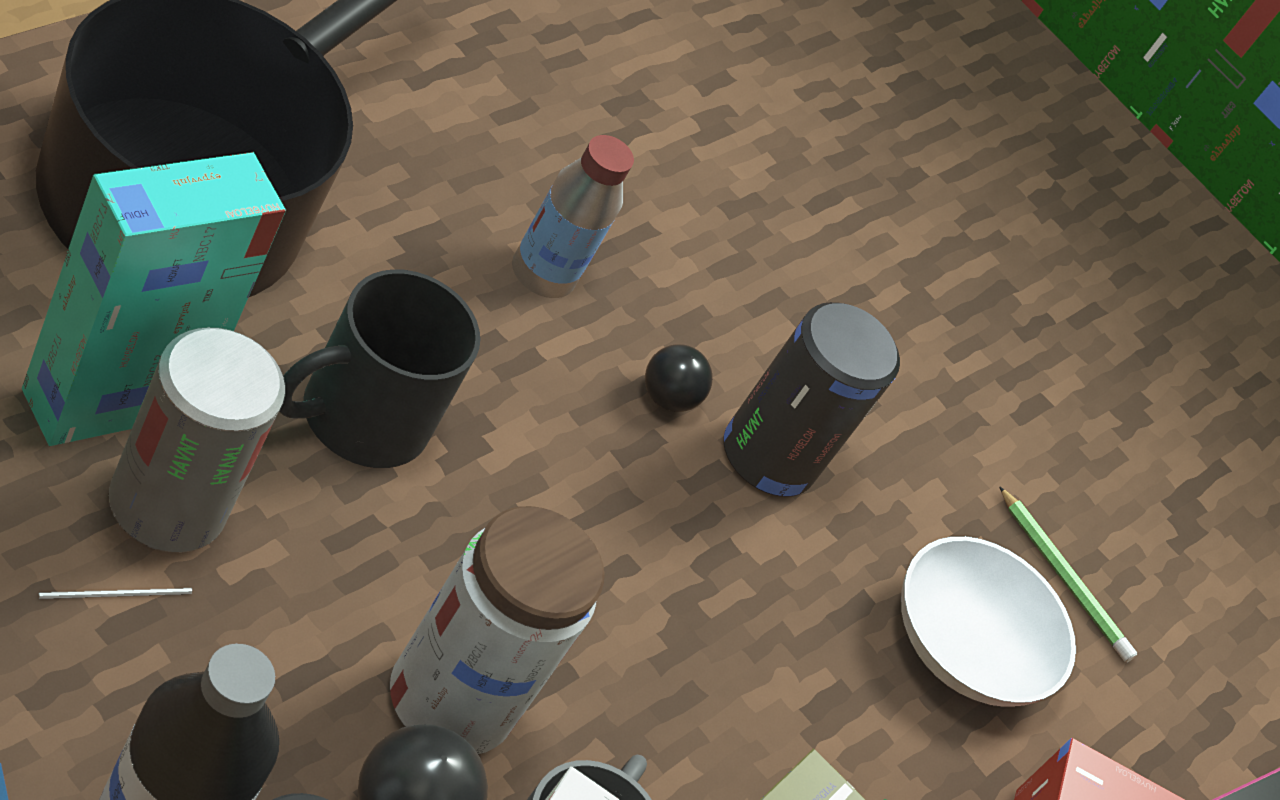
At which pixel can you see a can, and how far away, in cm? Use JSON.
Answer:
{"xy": [195, 439], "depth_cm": 119.6}

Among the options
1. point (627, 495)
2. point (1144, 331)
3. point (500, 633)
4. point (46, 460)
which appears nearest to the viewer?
point (500, 633)

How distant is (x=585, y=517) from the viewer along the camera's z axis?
55.41 inches

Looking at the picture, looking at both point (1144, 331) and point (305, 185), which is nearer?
point (305, 185)

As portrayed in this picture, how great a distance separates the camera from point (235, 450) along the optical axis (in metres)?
1.208

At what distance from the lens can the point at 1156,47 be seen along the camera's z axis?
1.858 meters

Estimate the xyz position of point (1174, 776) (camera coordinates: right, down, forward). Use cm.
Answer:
(33.5, 23.6, 147.0)

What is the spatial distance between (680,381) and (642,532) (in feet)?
0.336

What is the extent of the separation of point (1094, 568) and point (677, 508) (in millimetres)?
304

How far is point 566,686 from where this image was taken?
4.351 feet

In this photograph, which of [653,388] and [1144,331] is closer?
[653,388]

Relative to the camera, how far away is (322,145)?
1431 millimetres

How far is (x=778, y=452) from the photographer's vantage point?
1.446 meters

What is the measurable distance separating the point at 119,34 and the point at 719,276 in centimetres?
42.8

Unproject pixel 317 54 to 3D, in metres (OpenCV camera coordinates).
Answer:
(-0.195, -0.209, 1.418)

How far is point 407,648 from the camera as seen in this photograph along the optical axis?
125.6 cm

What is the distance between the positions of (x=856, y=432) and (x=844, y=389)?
0.153 m

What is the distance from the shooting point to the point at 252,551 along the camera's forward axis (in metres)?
1.297
